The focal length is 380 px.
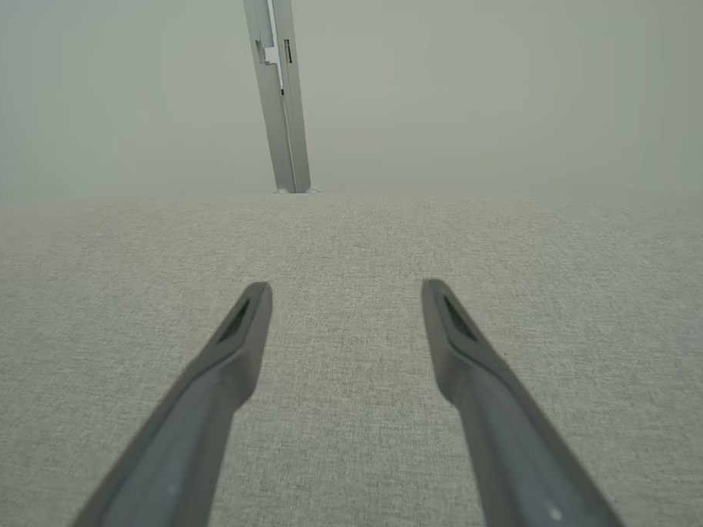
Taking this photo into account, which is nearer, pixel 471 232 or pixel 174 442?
pixel 174 442

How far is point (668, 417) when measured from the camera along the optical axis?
7.51 inches

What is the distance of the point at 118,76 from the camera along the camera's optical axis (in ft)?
2.207

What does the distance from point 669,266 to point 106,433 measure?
39.4 cm

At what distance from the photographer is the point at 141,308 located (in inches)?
10.38

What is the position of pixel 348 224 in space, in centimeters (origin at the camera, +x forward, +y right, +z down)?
(35.9, -0.3, -3.7)

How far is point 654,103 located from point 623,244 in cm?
45.8

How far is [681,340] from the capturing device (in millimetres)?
230

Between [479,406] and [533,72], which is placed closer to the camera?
[479,406]

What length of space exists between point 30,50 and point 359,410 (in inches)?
35.82

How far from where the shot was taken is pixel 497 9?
559 millimetres

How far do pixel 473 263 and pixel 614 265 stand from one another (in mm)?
105

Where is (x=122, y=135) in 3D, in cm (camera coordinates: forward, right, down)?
(73.8, -46.9, -26.4)

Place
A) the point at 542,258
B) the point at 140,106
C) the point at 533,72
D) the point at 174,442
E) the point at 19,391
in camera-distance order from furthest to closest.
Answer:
the point at 140,106, the point at 533,72, the point at 542,258, the point at 19,391, the point at 174,442

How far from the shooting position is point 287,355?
0.741ft

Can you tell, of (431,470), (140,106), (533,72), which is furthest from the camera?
(140,106)

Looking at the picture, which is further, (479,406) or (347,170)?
(347,170)

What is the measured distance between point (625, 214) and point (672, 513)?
290 mm

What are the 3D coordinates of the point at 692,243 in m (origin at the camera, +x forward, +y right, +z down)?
(0.319, 0.285, -0.016)

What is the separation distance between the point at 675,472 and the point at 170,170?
0.854 m

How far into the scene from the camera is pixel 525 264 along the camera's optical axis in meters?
0.294

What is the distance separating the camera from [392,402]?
200 millimetres

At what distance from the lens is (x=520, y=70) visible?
60.1cm
